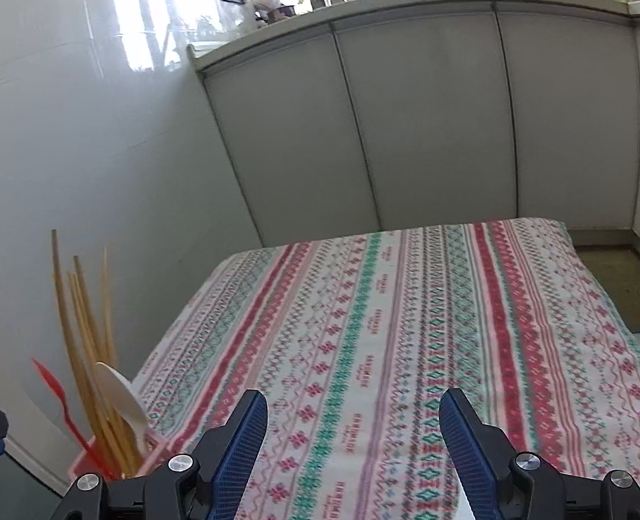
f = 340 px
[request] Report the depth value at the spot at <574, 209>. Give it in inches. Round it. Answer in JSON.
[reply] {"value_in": 31}
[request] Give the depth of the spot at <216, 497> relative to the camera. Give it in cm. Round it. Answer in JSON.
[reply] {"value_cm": 6}
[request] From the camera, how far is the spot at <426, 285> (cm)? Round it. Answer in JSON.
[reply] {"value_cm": 40}
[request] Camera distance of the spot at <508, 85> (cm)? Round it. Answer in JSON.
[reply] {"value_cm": 68}
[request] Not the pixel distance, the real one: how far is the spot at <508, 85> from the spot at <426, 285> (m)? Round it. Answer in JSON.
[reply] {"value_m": 0.64}
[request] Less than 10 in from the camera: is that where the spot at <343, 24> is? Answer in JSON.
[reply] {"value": false}
